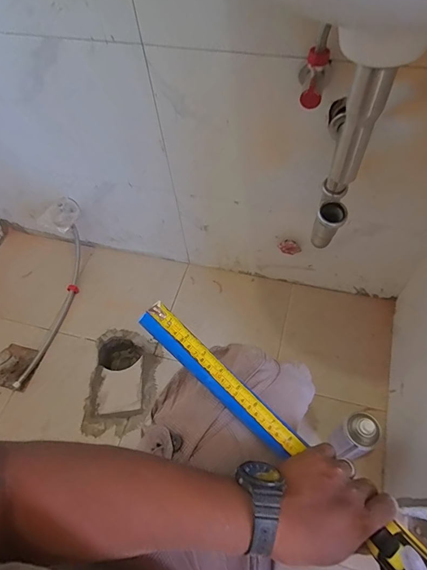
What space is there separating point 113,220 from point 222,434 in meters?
0.72

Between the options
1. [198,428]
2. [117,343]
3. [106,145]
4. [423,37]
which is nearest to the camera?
[423,37]

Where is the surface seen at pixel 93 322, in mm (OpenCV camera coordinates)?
(-321, 100, 968)

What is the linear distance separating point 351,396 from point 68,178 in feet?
2.80

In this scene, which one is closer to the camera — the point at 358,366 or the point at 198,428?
the point at 198,428

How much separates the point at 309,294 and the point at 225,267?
23.9 cm

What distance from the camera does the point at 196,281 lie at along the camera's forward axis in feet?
3.30

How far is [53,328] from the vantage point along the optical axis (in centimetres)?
96.4

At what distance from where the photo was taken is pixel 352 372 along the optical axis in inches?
32.91

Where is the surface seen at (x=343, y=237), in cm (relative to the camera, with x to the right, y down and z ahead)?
(28.2, -10.3, 77.4)

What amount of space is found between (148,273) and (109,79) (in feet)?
1.68

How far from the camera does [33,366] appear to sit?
90.8 cm

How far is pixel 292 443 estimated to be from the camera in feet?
1.22

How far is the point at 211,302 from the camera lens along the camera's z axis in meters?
0.96

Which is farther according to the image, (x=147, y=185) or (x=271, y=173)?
(x=147, y=185)

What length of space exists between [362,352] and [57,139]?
857 millimetres

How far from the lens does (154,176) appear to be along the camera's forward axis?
780mm

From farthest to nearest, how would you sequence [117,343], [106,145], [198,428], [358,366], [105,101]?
[117,343], [358,366], [106,145], [105,101], [198,428]

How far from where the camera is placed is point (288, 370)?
0.45m

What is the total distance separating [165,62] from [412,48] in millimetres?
404

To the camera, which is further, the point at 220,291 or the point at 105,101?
the point at 220,291

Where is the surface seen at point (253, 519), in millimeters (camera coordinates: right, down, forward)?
(34, 196, 297)

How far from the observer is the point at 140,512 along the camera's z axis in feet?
0.94
